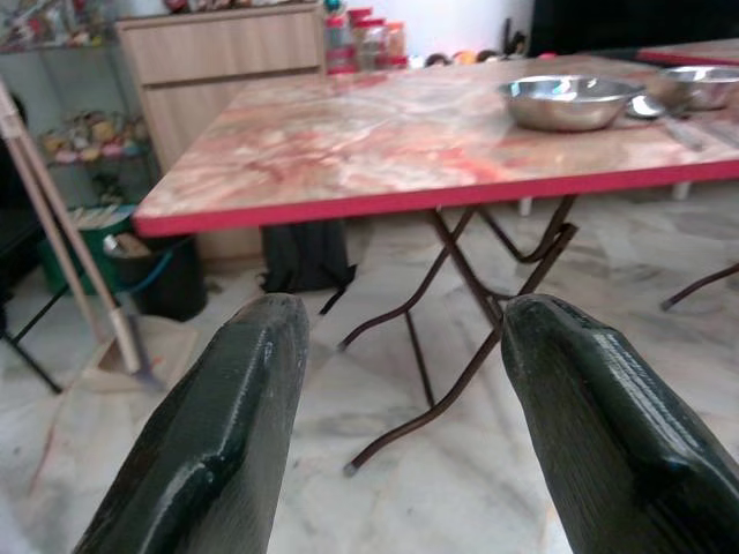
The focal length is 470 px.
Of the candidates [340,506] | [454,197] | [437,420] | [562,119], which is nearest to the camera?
[454,197]

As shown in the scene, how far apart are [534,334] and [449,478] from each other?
41.32 inches

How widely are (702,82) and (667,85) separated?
0.05 meters

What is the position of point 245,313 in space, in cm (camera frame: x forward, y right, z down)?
(8.5, -2.4, 0.7)

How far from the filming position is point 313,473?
3.498 feet

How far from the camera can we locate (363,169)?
52.9 centimetres

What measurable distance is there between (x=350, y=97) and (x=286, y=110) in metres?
0.14

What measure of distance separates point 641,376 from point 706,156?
53.3 cm

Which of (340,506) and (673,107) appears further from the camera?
(340,506)

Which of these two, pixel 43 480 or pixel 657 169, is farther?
pixel 43 480

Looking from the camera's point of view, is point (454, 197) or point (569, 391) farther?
point (454, 197)

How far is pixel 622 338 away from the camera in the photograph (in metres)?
0.08

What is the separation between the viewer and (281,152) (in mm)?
610

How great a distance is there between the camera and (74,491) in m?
1.05

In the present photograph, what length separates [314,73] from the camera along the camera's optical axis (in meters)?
1.51

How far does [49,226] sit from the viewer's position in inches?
46.04

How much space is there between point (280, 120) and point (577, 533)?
79.9 cm

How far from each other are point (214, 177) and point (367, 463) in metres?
0.79

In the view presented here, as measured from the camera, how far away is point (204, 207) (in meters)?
0.46

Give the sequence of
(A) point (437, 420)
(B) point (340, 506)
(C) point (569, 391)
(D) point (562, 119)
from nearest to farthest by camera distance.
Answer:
(C) point (569, 391), (D) point (562, 119), (B) point (340, 506), (A) point (437, 420)

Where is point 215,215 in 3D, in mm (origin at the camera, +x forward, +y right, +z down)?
(452, -155, -57)

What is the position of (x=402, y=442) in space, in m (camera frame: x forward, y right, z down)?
(1.130, 0.063, 0.405)

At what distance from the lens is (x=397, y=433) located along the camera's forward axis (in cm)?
101.9
